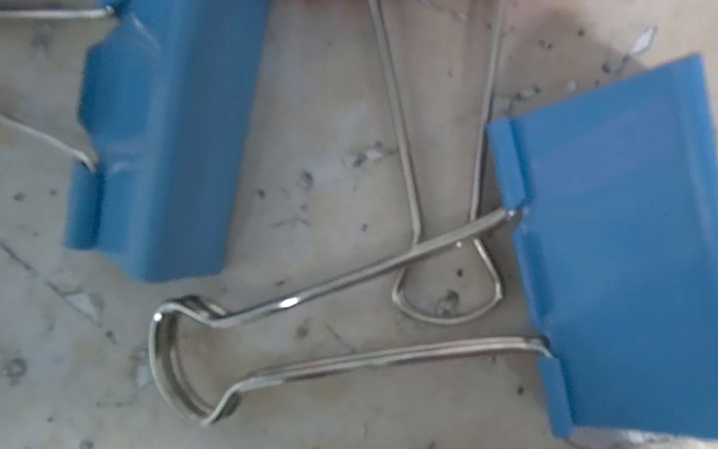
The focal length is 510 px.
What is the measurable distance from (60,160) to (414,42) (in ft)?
0.213

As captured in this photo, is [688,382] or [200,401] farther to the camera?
[200,401]

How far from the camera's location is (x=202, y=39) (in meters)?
0.084

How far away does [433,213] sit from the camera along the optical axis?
0.090 m

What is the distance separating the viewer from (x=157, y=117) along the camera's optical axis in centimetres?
8.2

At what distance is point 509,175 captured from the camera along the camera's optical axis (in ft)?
0.246

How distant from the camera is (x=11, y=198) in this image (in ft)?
0.353

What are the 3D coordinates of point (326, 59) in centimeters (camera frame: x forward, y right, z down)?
(9.4, -0.4, -2.7)

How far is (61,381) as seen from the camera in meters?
0.106

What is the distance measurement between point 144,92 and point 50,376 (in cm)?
5.5

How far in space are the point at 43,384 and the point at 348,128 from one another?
70mm

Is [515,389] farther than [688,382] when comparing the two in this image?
Yes

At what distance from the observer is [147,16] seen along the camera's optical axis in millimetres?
85

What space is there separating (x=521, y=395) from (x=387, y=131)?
50 mm

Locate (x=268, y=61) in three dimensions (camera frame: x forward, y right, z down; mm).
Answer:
(97, -14, -26)

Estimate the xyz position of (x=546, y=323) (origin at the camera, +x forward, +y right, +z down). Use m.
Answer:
(0.075, 0.029, 0.015)

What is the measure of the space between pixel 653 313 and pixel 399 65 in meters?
0.057

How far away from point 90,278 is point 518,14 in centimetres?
8.7

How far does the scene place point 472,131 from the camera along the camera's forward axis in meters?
0.088

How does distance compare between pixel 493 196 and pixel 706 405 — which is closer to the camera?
pixel 706 405

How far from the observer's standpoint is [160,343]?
0.333 feet
